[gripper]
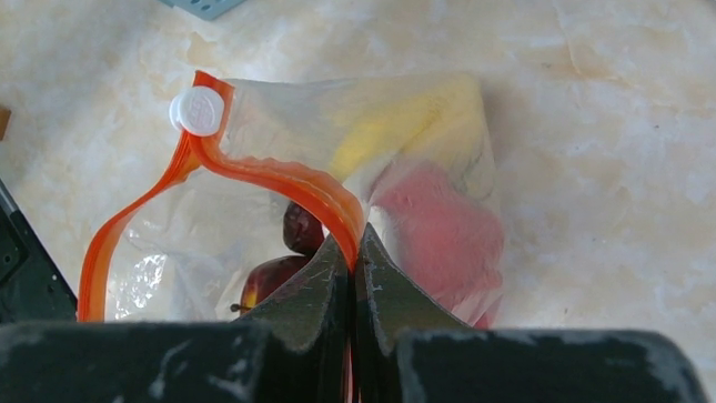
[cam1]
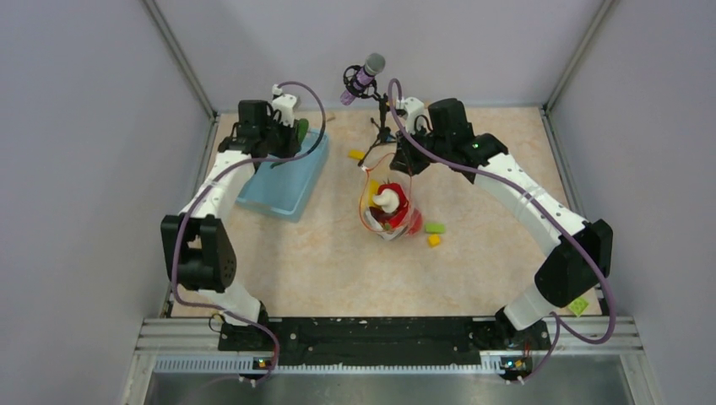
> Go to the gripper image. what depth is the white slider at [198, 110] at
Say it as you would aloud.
Fourteen centimetres.
